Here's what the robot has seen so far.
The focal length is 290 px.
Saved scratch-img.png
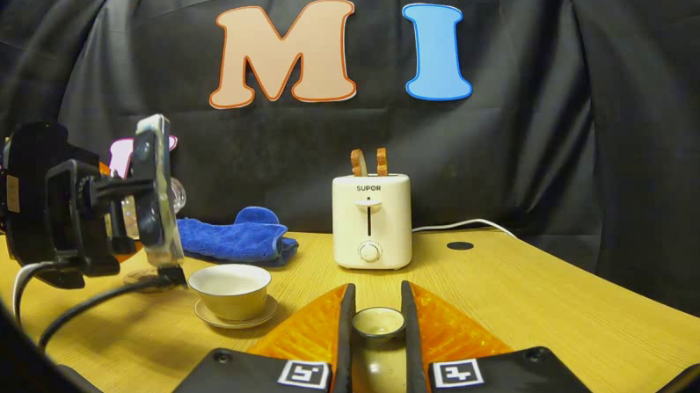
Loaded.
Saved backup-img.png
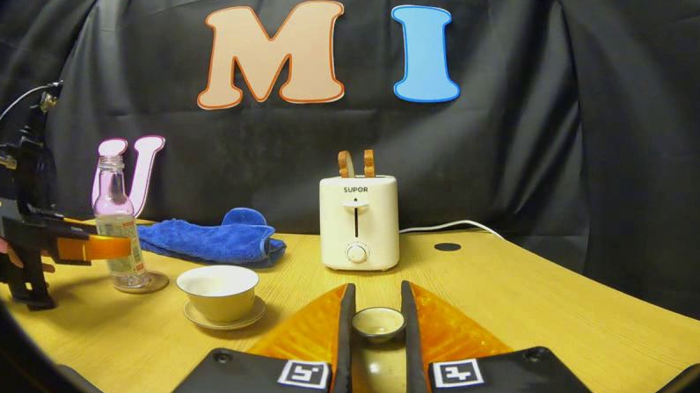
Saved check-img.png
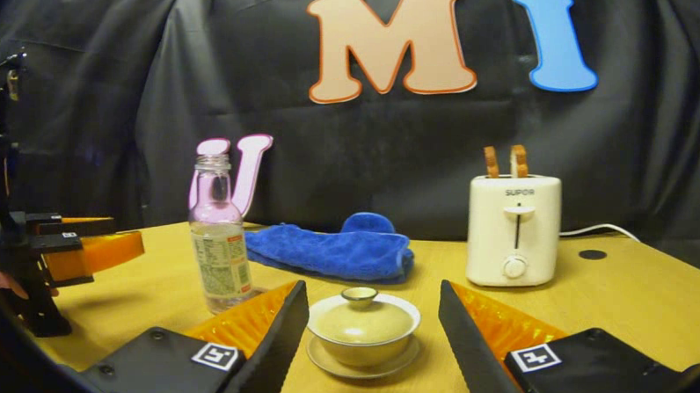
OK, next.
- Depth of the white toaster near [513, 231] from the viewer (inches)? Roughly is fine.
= 12
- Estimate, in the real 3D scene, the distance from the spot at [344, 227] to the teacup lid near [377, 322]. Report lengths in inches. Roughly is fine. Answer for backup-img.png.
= 12
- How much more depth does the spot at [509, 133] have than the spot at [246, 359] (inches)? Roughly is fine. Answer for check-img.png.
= 17
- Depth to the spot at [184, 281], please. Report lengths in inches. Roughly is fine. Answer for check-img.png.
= 15
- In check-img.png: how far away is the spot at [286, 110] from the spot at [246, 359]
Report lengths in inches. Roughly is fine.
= 27
